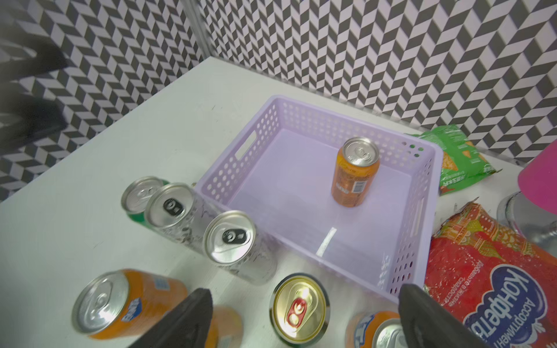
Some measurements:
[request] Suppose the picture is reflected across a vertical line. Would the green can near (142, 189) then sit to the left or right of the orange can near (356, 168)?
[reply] Right
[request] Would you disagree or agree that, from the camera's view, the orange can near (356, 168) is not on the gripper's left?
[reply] Agree
